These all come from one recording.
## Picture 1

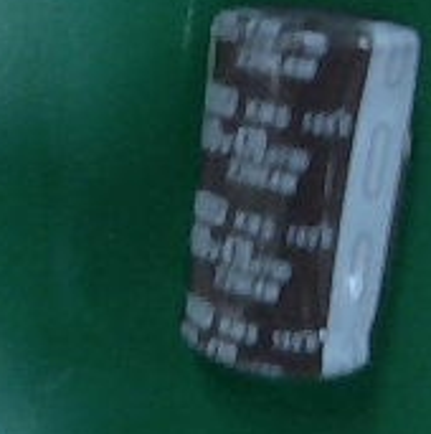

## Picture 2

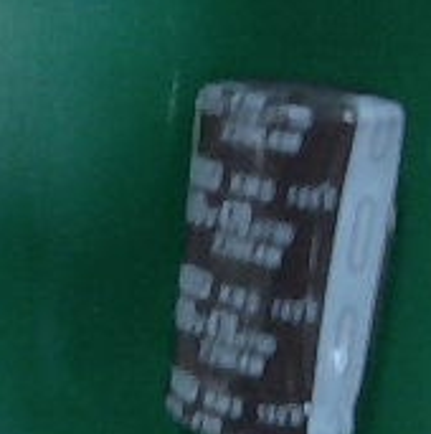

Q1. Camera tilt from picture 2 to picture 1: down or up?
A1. Down.

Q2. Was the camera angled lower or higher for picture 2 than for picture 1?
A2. Higher.

